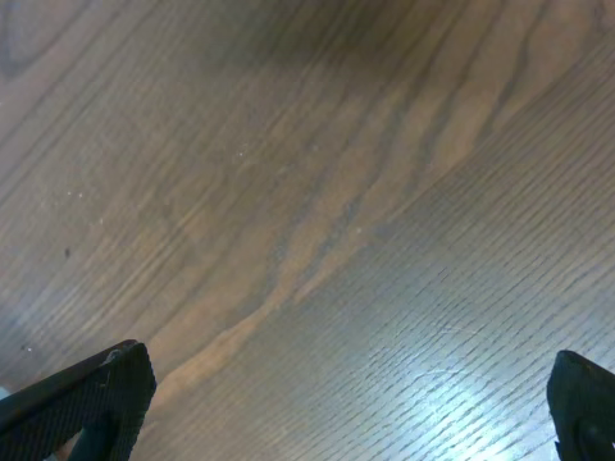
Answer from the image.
Q1. Need depth of point 572,372 from the camera.
A1. 8 cm

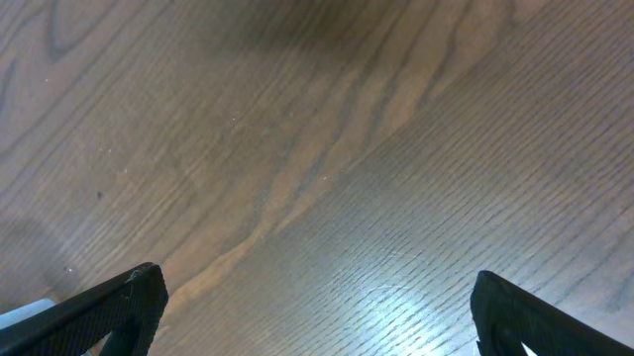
Q2. Need depth of point 69,90 from the camera.
A2. 29 cm

